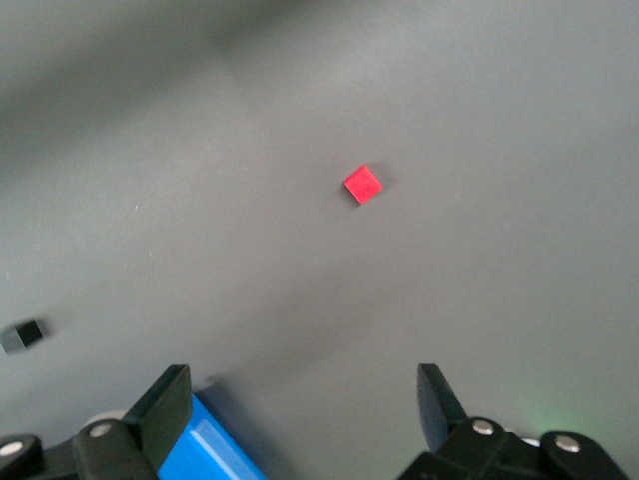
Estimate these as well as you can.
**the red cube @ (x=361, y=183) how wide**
1.6in.

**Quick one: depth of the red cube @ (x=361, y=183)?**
20.5in.

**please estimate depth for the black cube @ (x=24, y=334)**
23.6in.

